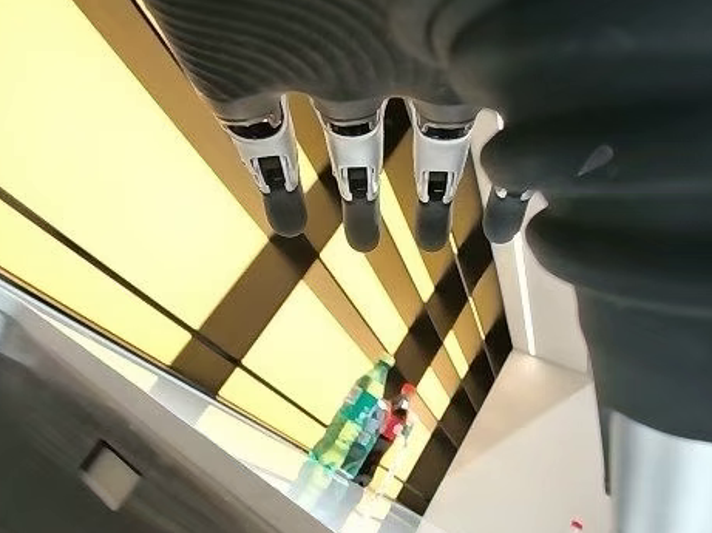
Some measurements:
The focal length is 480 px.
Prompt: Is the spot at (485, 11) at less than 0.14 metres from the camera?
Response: yes

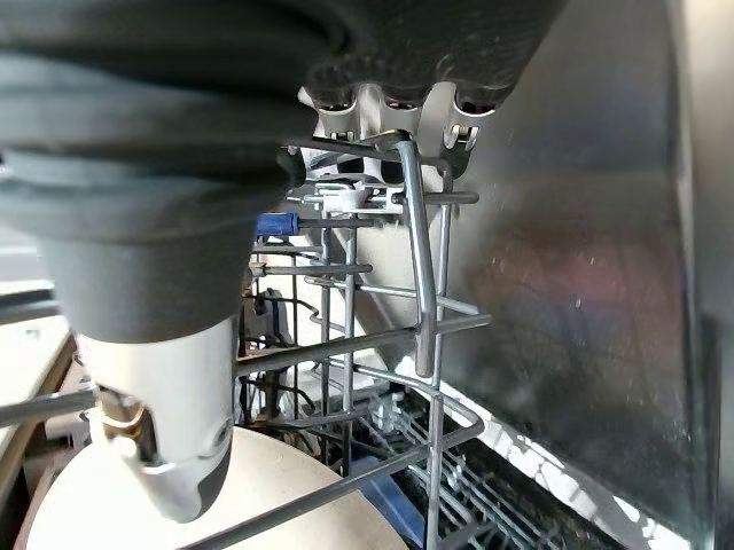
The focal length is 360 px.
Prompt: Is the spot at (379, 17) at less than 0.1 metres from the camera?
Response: yes

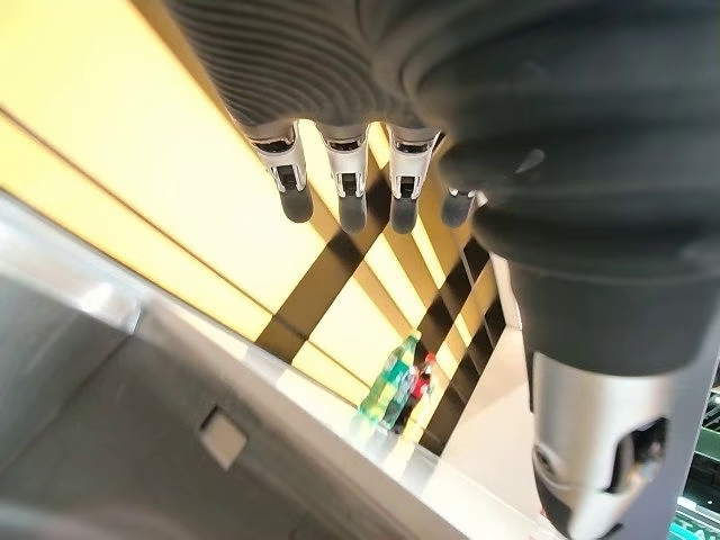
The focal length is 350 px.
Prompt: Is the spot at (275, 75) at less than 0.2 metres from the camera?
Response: yes

